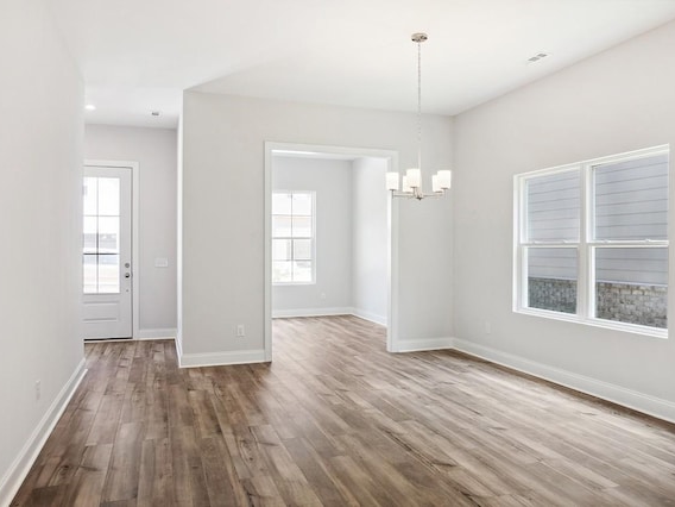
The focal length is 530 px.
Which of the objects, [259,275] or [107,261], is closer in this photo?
[259,275]

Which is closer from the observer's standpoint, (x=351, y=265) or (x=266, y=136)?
(x=266, y=136)

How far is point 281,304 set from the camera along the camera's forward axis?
9.69 metres

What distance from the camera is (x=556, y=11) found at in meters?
3.76

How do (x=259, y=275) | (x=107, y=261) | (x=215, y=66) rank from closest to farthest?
(x=215, y=66)
(x=259, y=275)
(x=107, y=261)

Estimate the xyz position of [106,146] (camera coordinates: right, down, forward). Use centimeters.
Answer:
(-318, -146, 730)

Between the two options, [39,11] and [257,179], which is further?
[257,179]

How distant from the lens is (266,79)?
5.31 metres

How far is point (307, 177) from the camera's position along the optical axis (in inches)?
386

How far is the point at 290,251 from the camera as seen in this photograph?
9.86 meters

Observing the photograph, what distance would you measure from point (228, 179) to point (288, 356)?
7.07ft

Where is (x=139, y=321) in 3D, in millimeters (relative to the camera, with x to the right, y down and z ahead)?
(-2773, 958, 7433)

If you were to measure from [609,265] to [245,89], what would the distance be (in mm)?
3980

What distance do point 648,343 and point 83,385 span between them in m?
4.88

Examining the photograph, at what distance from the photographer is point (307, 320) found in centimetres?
924

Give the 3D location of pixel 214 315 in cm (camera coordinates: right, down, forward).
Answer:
(-134, 68, 577)

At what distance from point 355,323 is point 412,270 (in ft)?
8.53

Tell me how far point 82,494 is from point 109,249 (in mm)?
5059

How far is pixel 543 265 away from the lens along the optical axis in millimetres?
5331

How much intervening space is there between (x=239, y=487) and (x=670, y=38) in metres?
4.29

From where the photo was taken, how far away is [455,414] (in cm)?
403

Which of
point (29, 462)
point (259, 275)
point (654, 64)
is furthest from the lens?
point (259, 275)

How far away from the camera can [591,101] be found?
15.2 ft
